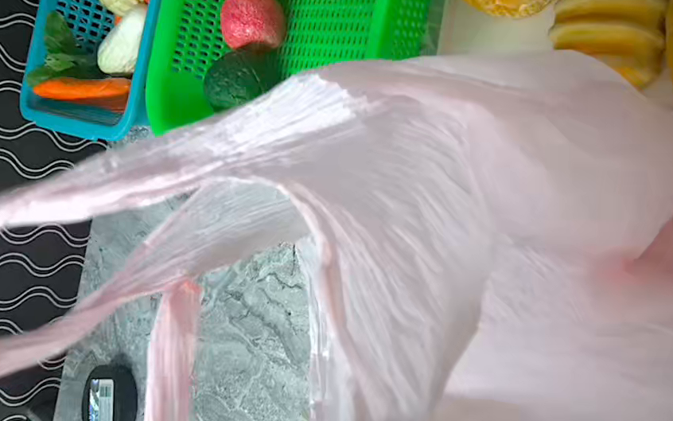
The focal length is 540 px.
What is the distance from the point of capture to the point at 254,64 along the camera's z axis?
0.471 m

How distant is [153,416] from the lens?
16.6 centimetres

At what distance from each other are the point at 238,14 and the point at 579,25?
299 mm

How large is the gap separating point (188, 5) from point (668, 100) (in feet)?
1.324

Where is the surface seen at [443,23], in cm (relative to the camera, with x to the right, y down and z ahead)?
(8.3, -13.6, 40.0)

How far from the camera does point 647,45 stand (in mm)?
288

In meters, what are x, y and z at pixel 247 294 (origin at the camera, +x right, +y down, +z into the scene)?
(-0.085, 0.074, 0.528)

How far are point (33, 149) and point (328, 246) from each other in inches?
29.24

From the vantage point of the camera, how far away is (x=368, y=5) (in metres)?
0.453

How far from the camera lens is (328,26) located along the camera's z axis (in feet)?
1.574

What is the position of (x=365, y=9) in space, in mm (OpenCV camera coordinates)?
(26, -166, 455)

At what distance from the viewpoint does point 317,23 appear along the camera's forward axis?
48.9 cm

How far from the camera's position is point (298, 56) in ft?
1.640

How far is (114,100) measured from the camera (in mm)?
616

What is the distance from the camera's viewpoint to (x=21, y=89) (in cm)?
64.1
